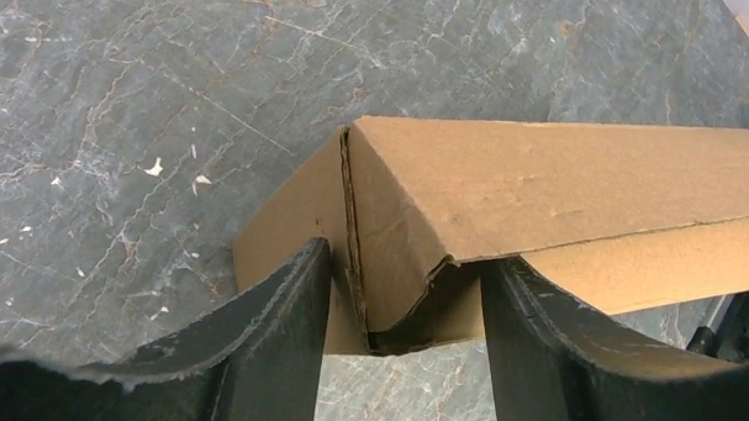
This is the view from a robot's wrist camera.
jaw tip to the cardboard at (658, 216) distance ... 70 millimeters
